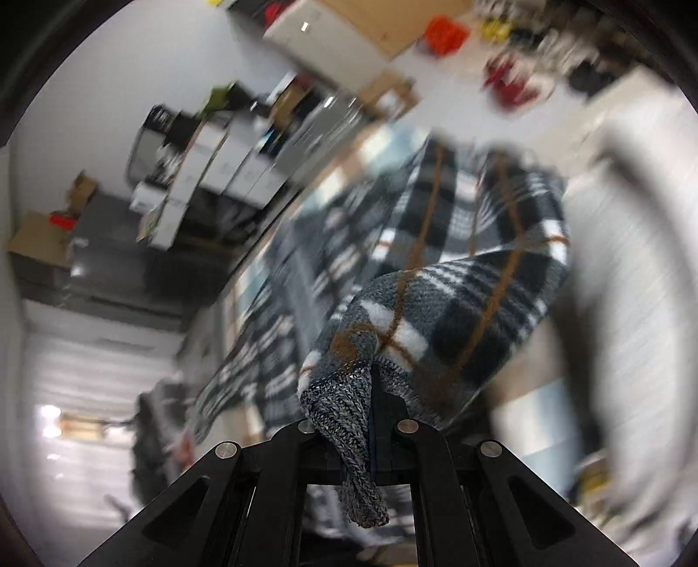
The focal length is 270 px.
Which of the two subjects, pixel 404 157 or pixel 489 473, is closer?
pixel 489 473

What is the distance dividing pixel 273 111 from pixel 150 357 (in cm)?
304.7

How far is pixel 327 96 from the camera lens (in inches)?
34.55

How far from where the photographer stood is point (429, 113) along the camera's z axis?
0.89 meters

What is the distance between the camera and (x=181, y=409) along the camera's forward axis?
1.44m

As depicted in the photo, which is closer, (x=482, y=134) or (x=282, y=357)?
(x=282, y=357)

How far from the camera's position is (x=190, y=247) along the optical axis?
167.0 centimetres

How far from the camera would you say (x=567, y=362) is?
197mm

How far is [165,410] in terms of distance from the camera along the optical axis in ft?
4.35

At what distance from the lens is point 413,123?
94.6cm

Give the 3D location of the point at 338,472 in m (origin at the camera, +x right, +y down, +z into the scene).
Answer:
(-0.005, 0.049, 0.066)

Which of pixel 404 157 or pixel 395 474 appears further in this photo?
pixel 404 157

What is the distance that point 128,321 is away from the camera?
1921 millimetres

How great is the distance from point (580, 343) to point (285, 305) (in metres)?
0.46

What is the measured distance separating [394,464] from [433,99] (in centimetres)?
128.6

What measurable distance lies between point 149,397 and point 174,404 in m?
0.63

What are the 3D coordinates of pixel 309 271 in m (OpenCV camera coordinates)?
(-0.084, -0.054, 0.467)
